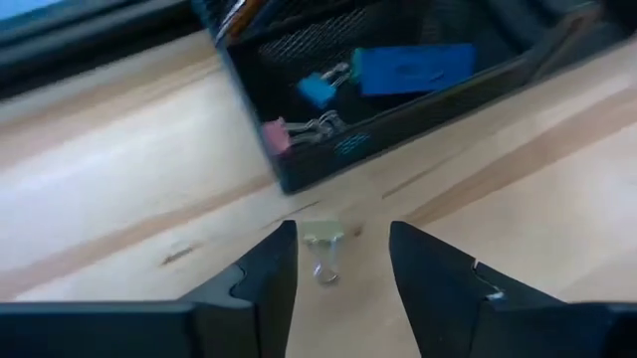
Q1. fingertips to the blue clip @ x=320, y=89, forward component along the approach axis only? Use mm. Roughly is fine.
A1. Approx. 60 millimeters.

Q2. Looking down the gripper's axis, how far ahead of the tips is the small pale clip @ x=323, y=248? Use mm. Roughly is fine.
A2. 17 millimeters ahead.

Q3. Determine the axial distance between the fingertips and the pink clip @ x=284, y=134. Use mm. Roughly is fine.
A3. About 45 millimeters.

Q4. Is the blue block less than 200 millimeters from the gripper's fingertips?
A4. Yes.

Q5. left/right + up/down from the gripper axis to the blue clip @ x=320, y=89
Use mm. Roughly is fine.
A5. The gripper should go 10 millimeters left and 45 millimeters up.

